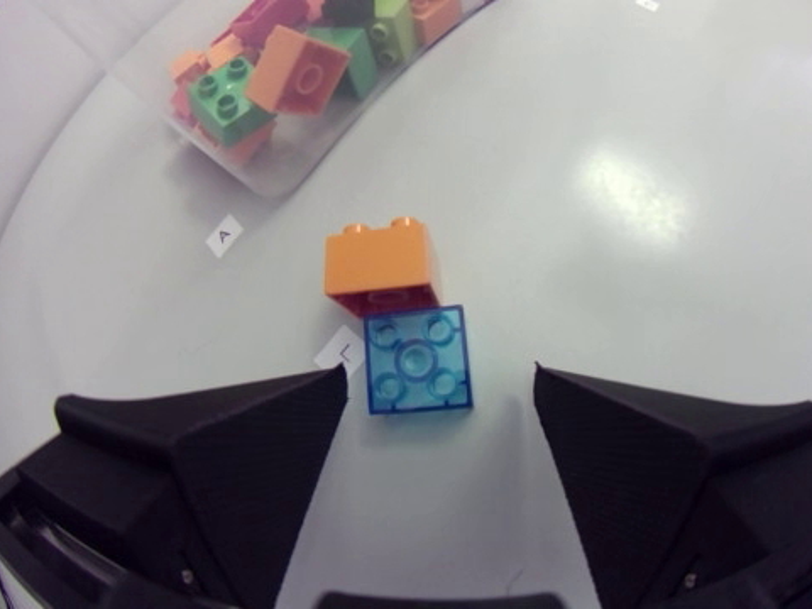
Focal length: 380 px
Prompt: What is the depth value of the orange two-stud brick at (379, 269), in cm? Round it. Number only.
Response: 11

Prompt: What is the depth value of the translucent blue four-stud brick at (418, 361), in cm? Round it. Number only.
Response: 11

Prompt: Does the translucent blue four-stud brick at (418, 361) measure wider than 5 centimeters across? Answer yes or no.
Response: no

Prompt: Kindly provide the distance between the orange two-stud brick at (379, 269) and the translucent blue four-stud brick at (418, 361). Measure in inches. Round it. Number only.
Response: 1

